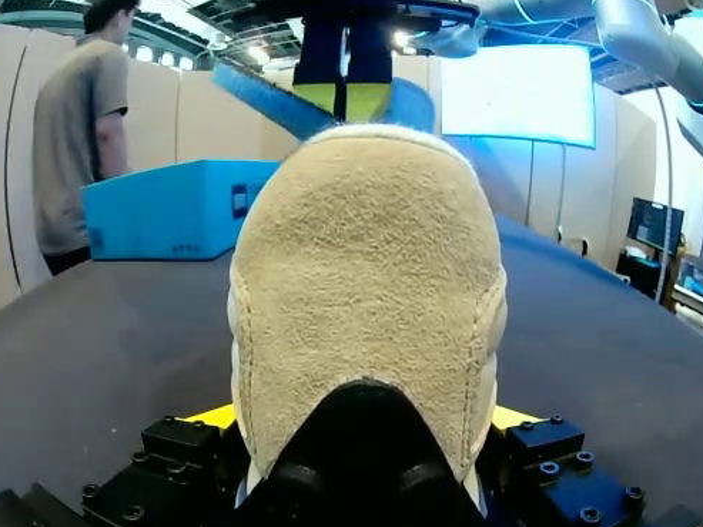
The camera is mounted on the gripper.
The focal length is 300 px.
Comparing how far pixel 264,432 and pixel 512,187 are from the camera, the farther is pixel 512,187.
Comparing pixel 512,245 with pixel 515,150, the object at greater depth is pixel 515,150.
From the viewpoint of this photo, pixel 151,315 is 23.4 cm away.
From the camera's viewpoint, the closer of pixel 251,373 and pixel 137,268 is pixel 251,373.
